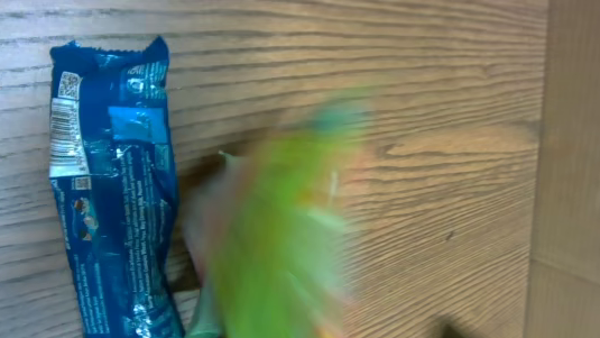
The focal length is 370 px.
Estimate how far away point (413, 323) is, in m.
0.38
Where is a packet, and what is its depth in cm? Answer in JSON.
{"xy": [112, 172], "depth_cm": 17.6}
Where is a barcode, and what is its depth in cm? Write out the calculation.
Position in the image: (67, 164)
Opposite edges: (68, 100), (68, 175)
Size in pixels = 175 - 100 = 75 px
True size ≈ 3.5 cm
Distance = focal length × true size / size in pixels = 370 × 3.5 / 75 = 17.3 cm
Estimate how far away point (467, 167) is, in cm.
38.1
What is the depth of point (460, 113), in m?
0.36
